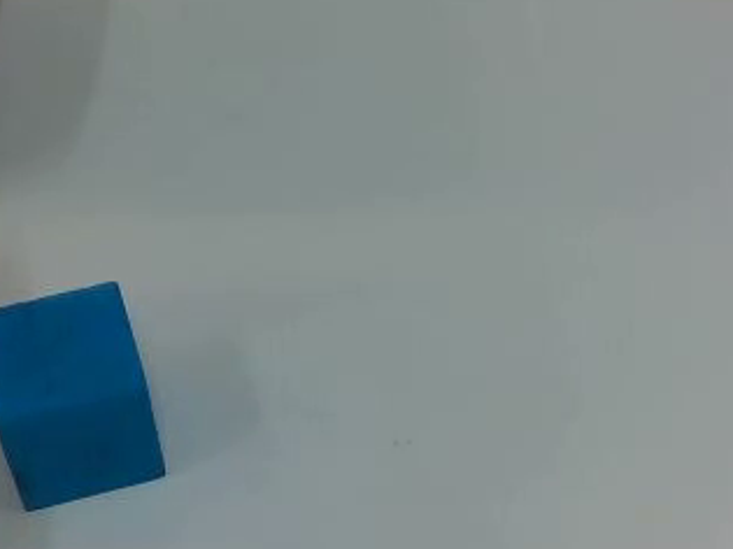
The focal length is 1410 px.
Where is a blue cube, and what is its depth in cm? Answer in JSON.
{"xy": [70, 394], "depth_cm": 44.2}
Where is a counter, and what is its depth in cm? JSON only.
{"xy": [641, 382], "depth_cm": 50.1}
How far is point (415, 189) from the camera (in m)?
0.570
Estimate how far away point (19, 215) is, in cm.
56.8
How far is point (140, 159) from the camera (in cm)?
58.7
